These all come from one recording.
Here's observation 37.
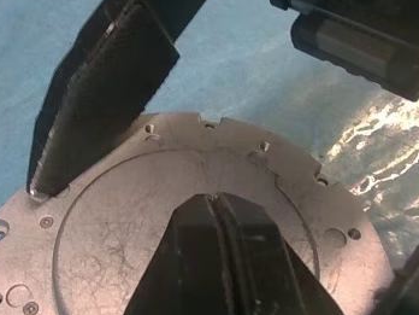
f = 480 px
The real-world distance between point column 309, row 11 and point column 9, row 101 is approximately 13 centimetres.
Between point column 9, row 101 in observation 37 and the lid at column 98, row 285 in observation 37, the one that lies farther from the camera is point column 9, row 101 in observation 37.
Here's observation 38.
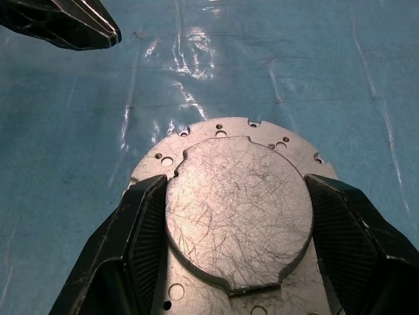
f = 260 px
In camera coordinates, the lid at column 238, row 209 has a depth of 9 centimetres.
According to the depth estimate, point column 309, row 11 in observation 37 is 12 centimetres from the camera.
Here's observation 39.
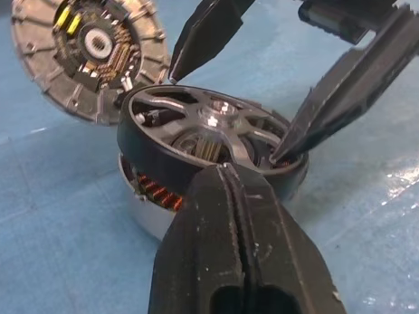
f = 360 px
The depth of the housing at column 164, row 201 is 16 centimetres.
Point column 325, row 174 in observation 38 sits 11 centimetres from the camera.
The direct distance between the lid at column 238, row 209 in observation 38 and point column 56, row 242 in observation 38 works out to 11 centimetres.
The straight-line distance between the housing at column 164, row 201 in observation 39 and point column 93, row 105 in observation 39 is 7 centimetres.
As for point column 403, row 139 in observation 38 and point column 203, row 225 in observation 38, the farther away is point column 403, row 139 in observation 38.
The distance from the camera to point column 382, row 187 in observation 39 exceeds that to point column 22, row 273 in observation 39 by 4 centimetres.
